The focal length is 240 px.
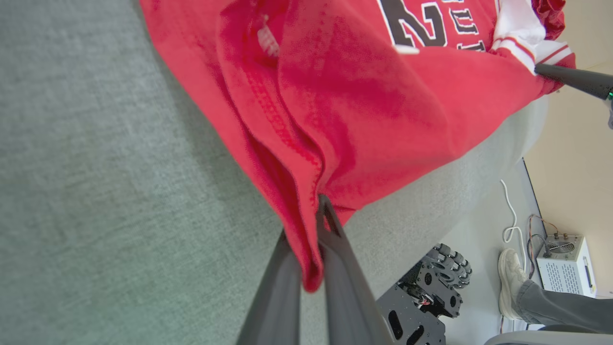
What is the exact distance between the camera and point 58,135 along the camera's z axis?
77 millimetres

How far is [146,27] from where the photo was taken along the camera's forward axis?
9.3cm

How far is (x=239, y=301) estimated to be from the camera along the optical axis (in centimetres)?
10.2

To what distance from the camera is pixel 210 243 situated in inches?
3.82

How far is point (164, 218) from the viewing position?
0.09m

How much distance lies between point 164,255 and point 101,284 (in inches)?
0.85

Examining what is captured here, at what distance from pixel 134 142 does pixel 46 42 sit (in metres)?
0.05

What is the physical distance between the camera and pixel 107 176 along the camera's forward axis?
8.3cm

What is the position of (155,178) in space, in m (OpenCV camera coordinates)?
(-0.056, 0.004, 0.090)

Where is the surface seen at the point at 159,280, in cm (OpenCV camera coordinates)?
(-5.4, 4.3, 8.9)

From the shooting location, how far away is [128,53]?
8.9 cm

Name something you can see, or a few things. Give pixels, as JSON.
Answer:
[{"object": "white box", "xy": [565, 263]}]

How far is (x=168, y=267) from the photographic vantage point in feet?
0.30

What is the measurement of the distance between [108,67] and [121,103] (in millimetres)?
14

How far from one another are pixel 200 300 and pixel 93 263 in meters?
0.04
